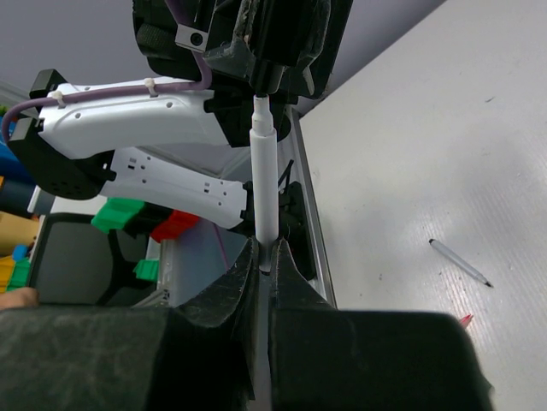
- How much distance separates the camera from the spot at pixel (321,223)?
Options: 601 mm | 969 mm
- 601 mm
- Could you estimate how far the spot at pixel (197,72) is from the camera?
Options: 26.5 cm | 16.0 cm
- 26.5 cm
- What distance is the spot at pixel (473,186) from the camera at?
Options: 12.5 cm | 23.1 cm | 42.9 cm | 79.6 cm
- 42.9 cm
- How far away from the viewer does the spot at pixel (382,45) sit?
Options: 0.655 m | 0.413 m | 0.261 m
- 0.655 m
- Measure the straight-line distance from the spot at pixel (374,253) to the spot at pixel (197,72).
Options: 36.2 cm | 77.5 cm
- 36.2 cm
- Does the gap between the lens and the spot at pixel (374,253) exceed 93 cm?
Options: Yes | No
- No
